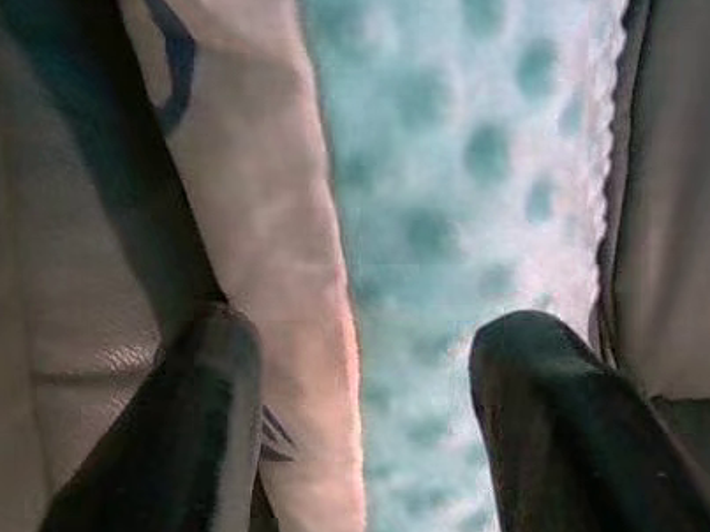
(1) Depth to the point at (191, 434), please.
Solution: I'd estimate 2.7 in.
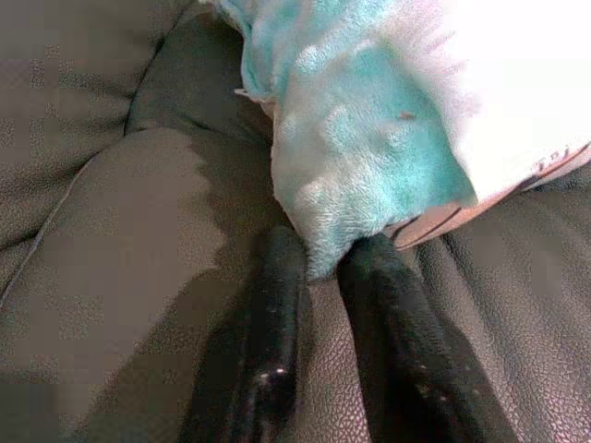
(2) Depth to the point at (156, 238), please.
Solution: I'd estimate 5.6 in.
